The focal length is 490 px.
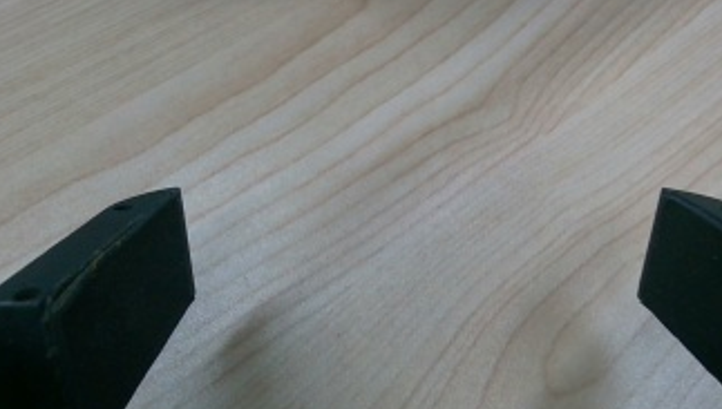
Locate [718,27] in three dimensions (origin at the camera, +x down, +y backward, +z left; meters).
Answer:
(-0.053, -0.141, -0.107)

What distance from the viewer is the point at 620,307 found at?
0.325 ft

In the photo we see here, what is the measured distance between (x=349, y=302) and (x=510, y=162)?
0.173 feet

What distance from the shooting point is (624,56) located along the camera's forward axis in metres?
0.14

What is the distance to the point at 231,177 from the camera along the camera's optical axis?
0.384 ft

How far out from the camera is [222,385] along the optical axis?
9.4 cm

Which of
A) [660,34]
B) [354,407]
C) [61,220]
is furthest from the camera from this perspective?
[660,34]

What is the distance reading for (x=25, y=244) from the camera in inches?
4.32

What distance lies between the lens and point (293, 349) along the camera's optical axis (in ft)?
0.32

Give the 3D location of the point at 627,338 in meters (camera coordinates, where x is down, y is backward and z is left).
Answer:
(0.027, -0.096, -0.054)

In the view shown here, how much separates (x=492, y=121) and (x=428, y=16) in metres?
0.04

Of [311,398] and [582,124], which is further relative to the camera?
[582,124]

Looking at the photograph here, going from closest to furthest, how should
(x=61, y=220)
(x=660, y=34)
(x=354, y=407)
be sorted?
1. (x=354, y=407)
2. (x=61, y=220)
3. (x=660, y=34)

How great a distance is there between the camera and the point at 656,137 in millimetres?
121

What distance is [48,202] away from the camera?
0.378 ft

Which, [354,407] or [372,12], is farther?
[372,12]

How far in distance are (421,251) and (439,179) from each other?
0.02 m

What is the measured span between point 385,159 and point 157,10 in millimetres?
89

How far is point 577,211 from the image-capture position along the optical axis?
111 millimetres

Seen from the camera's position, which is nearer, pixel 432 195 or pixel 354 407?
pixel 354 407

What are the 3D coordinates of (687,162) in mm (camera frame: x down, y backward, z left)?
(-11, -117, -81)

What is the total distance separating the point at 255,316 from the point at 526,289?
5.7 centimetres

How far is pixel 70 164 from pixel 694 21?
18.0 centimetres
